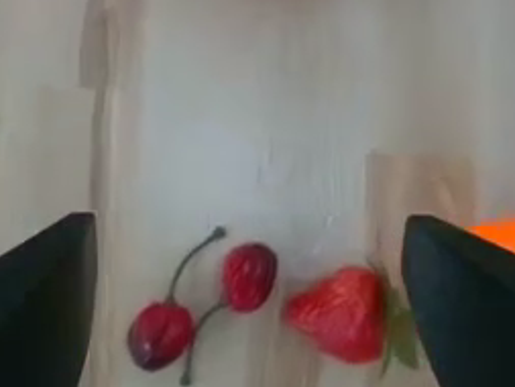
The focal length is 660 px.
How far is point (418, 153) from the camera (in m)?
0.254
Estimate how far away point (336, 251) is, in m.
0.244
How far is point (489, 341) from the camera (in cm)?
8.0
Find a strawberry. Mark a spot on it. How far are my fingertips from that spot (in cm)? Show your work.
Where the fingertips would meet: pixel (254, 241), depth: about 11.0 cm
Strawberry: pixel (342, 314), depth: about 21.6 cm
Ahead = object depth - fingertip depth = 21.6 - 11.0 = 10.6 cm
Right of the fingertips: about 3.9 cm
Down from the fingertips: about 4.3 cm
Distance = sqrt(ahead^2 + right^2 + down^2) = sqrt(10.6^2 + 3.9^2 + 4.3^2) = 12.1 cm
